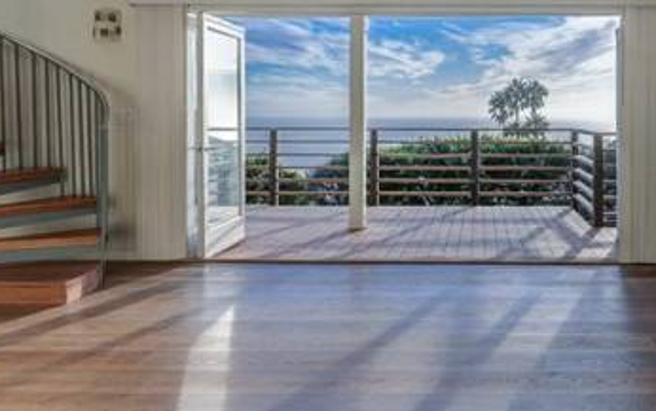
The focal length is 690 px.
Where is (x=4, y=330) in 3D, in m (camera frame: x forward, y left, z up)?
(3.81, 1.65, -0.64)

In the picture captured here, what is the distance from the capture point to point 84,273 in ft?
15.0

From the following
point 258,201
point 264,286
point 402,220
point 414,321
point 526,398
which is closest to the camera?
point 526,398

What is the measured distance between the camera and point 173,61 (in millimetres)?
5246

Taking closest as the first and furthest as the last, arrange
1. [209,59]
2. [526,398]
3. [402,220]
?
[526,398]
[209,59]
[402,220]

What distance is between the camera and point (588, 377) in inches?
112

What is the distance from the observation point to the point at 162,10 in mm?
5240

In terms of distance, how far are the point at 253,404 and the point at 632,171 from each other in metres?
3.47

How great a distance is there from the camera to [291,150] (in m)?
8.14

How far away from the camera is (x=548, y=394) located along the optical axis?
2.68 m

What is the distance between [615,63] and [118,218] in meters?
3.96

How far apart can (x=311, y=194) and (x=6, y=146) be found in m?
3.75

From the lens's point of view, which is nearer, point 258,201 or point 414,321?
point 414,321

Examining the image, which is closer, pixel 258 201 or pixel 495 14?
pixel 495 14

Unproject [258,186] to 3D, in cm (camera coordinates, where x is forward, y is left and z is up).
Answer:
(842, 79, 24)

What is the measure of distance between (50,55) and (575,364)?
4.26 m

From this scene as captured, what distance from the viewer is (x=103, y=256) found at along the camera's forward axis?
17.1ft

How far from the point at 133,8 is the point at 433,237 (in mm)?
3100

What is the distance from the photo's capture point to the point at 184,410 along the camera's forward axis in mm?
2717

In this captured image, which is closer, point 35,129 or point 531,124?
point 35,129

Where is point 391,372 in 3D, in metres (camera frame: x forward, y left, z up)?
(3.02, -0.29, -0.72)

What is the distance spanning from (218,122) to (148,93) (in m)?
0.71

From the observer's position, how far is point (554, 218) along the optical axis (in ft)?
23.4
